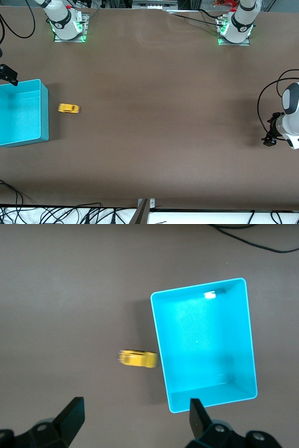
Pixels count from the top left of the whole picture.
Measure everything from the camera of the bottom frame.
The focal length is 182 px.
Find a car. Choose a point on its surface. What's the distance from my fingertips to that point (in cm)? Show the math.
Where the fingertips would meet: at (138, 402), depth ≈ 16.4 cm
Car: at (137, 359), depth ≈ 53.0 cm
Ahead = object depth - fingertip depth = 53.0 - 16.4 = 36.6 cm
Right of the fingertips ≈ -2.9 cm
Down from the fingertips ≈ 0.7 cm
Straight-line distance = √(ahead² + right² + down²) = √(36.6² + (-2.9)² + 0.7²) = 36.7 cm
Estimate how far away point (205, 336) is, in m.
0.557
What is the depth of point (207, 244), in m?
0.528
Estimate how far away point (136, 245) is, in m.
0.523
